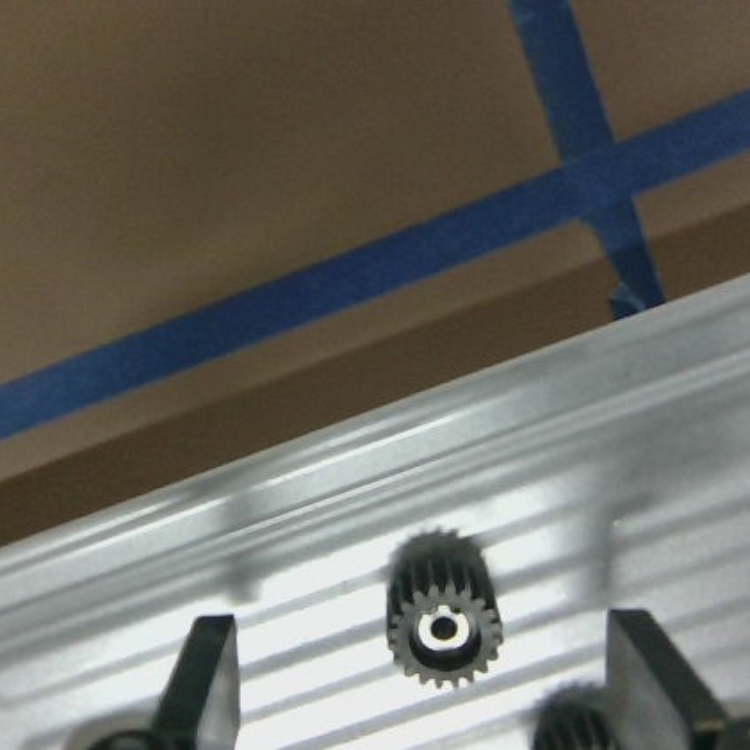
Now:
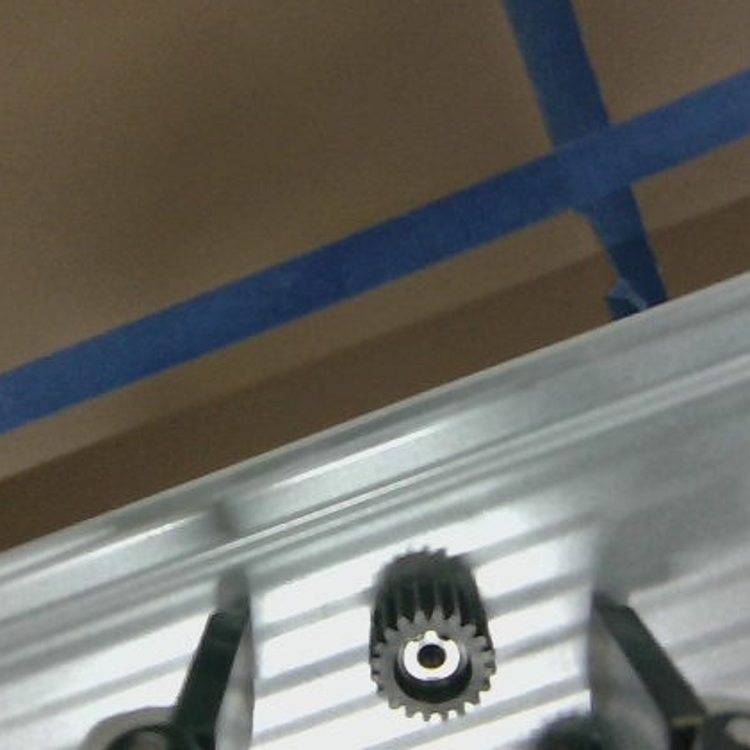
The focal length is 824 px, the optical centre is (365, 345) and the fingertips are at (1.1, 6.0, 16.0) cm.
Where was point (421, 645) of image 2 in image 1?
[434, 618]
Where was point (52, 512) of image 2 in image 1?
[90, 494]
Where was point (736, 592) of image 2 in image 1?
[725, 573]
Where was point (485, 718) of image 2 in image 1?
[493, 687]
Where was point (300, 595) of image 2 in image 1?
[321, 573]
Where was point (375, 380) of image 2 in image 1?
[392, 375]
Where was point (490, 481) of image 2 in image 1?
[500, 468]
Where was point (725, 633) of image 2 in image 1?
[715, 610]
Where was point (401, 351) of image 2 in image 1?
[417, 348]
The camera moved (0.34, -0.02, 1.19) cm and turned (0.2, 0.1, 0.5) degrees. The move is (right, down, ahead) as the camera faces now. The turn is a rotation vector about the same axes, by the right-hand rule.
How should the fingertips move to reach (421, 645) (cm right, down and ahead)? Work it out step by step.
In image 1: (434, 618)
Lens distortion: small
With the camera's turn undone = (434, 618) rotated by (-0.2, -0.1, -0.5) degrees = (435, 621)
Disparity in y = 621 - 645 = -24 px
Pixels from centre = 621 - 345 = 276 px
Depth = (focal length × move down - pixels from centre × move ahead) / disparity = (824 × (-0.02) - 276 × 1.19) / (-24) = (-16.48 - 328.44) / (-24) = -344.92 / (-24) = 14.4 cm
Right of the camera = (x - centre x) × depth / focal length = (421 - 365) × 14.4 / 824 = 1.0 cm
Down from the camera = (y - centre y) × depth / focal length = (645 - 345) × 14.4 / 824 = 5.2 cm
Offset = (right, down, depth) - fingertips = (1.0, 5.2, 14.4) - (1.1, 6.0, 16.0) = (-0.1, -0.8, -1.6) cm
Between the fingers? yes
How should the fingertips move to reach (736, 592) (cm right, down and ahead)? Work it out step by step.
In image 1: (725, 573)
Lens distortion: small
With the camera's turn undone = (725, 573) rotated by (-0.2, -0.1, -0.5) degrees = (726, 573)
Disparity in y = 573 - 592 = -19 px
Pixels from centre = 573 - 345 = 228 px
Depth = (focal length × move down - pixels from centre × move ahead) / disparity = (824 × (-0.02) - 228 × 1.19) / (-19) = (-16.48 - 271.32) / (-19) = -287.8 / (-19) = 15.1 cm
Right of the camera = (x - centre x) × depth / focal length = (736 - 365) × 15.1 / 824 = 6.8 cm
Down from the camera = (y - centre y) × depth / focal length = (592 - 345) × 15.1 / 824 = 4.5 cm
Offset = (right, down, depth) - fingertips = (6.8, 4.5, 15.1) - (1.1, 6.0, 16.0) = (5.7, -1.5, -0.9) cm
Between the fingers? no
